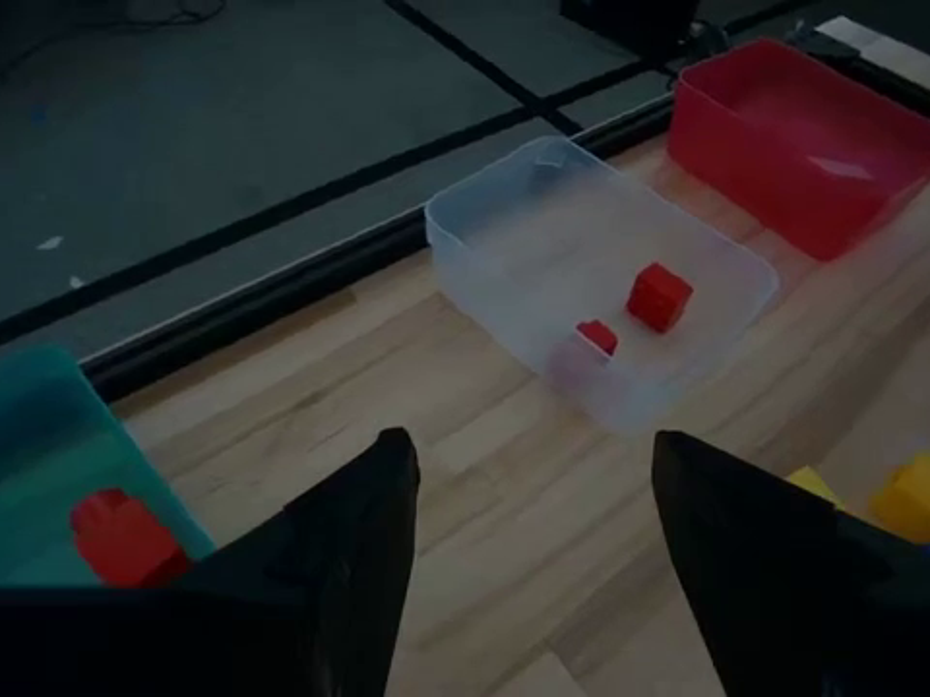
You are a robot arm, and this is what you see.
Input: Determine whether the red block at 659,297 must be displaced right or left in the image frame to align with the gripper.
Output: left
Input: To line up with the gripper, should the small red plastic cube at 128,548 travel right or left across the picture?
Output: right
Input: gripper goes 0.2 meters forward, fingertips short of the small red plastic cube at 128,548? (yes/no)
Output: no
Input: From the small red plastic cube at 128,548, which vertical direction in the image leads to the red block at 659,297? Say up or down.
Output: up
